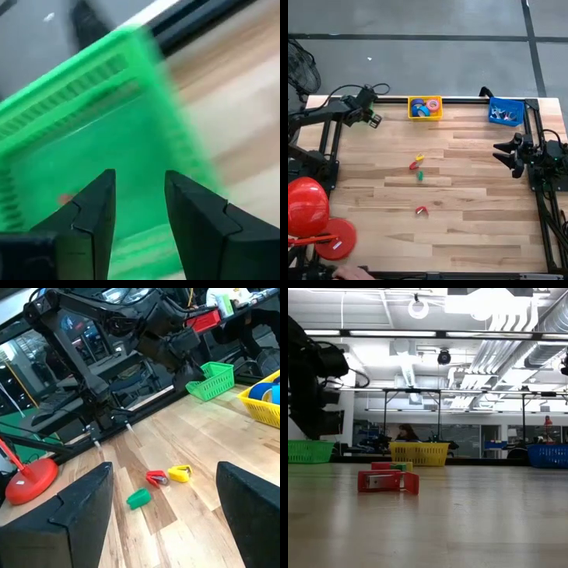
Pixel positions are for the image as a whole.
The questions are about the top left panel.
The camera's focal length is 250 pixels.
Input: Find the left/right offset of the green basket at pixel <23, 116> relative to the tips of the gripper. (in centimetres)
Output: 6.8 cm left
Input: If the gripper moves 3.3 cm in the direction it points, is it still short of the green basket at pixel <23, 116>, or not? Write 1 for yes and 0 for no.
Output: 1
